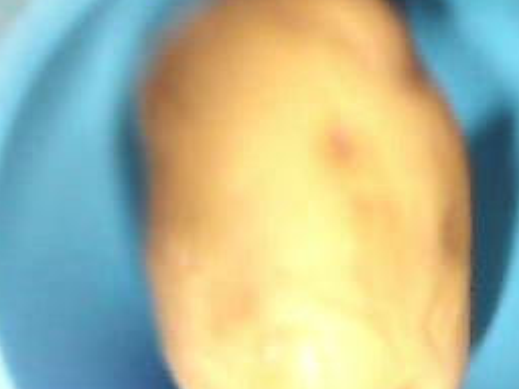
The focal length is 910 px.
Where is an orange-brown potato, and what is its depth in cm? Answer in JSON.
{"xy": [309, 207], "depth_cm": 14.5}
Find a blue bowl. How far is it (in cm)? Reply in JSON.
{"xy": [43, 144], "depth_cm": 17.2}
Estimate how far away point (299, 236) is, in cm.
14.4
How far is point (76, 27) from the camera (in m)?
0.164
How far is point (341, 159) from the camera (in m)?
0.147
